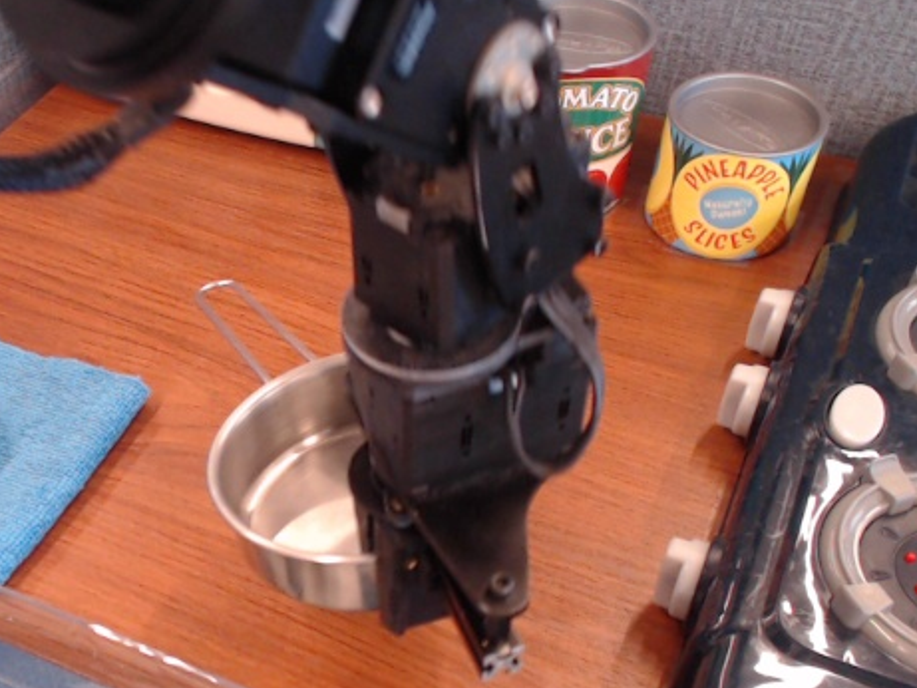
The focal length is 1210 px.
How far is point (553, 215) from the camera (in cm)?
23.5
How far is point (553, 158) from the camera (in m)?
0.223
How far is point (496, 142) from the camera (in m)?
0.207
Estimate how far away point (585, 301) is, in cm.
26.5
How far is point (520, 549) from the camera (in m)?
0.274
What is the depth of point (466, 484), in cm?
28.8
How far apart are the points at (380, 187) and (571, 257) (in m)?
0.043
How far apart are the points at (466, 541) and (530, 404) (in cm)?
3.5
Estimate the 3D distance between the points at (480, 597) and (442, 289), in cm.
7.2
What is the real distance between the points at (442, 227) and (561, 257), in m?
0.031
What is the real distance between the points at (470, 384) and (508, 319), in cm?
1.6
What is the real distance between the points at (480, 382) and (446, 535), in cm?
3.8
